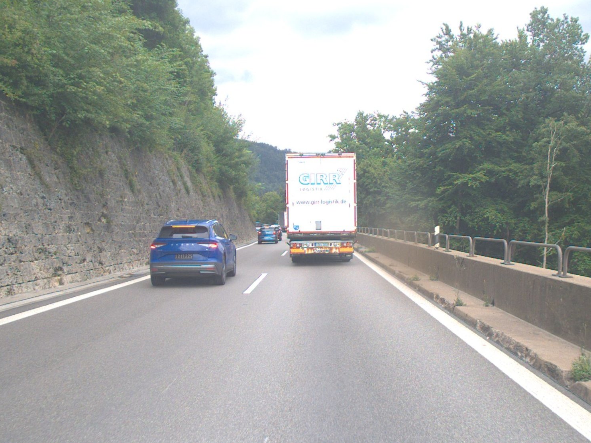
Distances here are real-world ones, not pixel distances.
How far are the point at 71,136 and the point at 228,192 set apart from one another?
114 ft

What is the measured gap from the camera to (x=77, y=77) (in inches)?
693

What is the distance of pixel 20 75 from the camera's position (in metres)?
16.0

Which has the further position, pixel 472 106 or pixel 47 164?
pixel 472 106

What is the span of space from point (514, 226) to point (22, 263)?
151ft

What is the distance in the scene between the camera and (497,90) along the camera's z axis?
177 feet

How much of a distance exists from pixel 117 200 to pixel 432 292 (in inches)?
516

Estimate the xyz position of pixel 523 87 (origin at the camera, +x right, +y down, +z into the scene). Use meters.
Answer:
(18.97, -10.65, 52.56)

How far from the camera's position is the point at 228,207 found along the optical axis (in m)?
53.3

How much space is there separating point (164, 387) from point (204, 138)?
3653cm

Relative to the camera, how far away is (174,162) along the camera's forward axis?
34.5m

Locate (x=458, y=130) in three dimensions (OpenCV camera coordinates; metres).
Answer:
(14.15, -7.49, 55.17)

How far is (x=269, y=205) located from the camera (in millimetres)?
22616

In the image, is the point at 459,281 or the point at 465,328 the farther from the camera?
the point at 459,281

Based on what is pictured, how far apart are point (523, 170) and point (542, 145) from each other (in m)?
2.99

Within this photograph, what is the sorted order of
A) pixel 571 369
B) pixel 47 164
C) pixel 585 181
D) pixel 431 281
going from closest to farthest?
1. pixel 571 369
2. pixel 431 281
3. pixel 47 164
4. pixel 585 181

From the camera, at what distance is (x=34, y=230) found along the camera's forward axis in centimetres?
1527

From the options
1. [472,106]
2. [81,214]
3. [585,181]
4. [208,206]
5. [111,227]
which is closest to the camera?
[81,214]

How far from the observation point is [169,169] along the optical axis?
1296 inches

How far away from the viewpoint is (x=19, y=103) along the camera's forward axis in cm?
1612

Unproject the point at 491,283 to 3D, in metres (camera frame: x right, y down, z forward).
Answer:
(3.50, 1.05, 11.29)

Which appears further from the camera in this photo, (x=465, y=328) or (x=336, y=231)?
(x=336, y=231)

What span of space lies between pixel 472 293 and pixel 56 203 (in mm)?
10785
